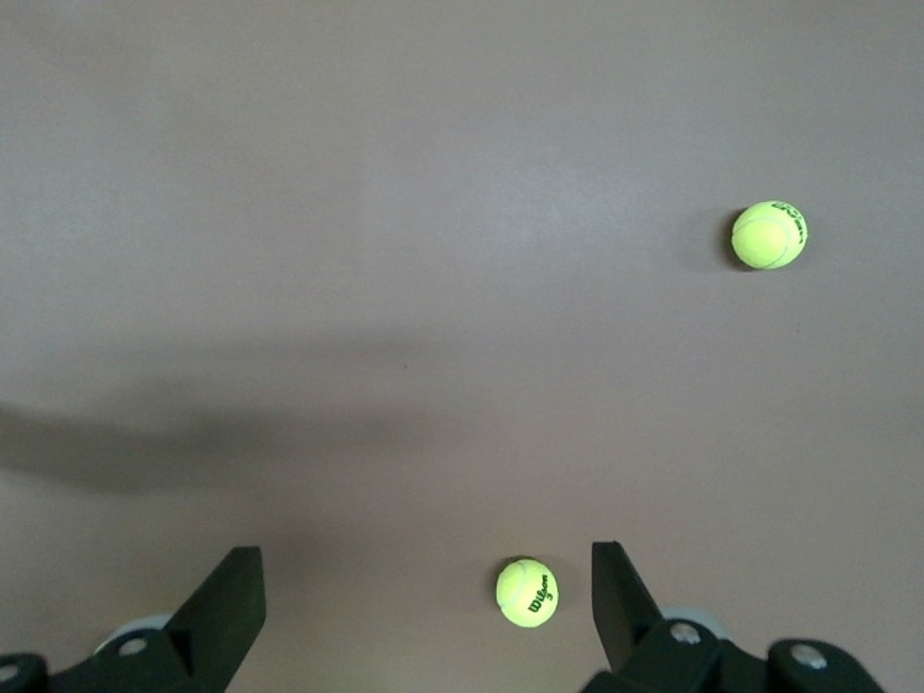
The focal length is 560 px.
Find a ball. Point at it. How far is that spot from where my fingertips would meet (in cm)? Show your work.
Where the fingertips would meet: pixel (428, 552), depth ≈ 16.4 cm
Ball: pixel (771, 231), depth ≈ 53.6 cm
Forward = object depth − fingertip depth = 53.6 − 16.4 = 37.2 cm
Right of the fingertips ≈ 30.7 cm
Down from the fingertips ≈ -17.3 cm
Distance = √(forward² + right² + down²) = √(37.2² + 30.7² + (-17.3)²) = 51.2 cm
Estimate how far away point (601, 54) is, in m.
0.556
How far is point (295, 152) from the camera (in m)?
0.567
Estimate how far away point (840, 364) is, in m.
0.612
